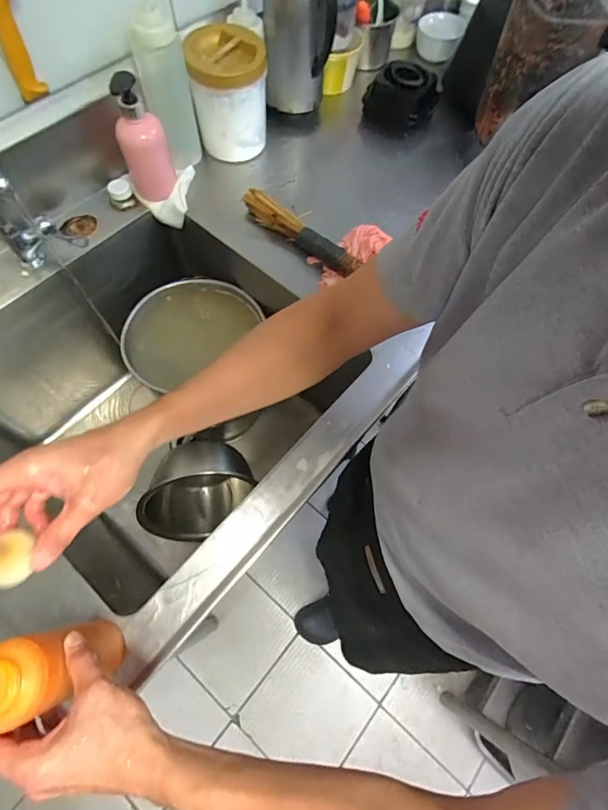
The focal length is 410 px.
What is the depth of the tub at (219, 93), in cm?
78.0
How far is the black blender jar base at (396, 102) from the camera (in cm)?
90.2
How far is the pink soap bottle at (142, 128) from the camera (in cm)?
70.3
